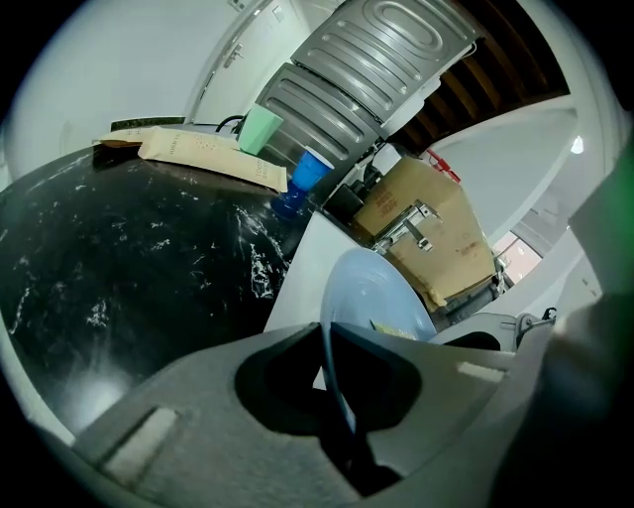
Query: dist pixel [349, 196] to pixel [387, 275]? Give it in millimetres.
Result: Approx. 197 mm.
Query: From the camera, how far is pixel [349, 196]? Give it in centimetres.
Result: Approx. 31.3 cm.
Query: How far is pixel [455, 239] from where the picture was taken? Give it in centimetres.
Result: Approx. 40.4 cm.
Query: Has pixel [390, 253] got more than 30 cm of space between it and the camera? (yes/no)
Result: Yes.
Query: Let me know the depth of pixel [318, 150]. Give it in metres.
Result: Approx. 0.547 m.
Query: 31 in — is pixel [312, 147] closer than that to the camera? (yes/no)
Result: Yes.
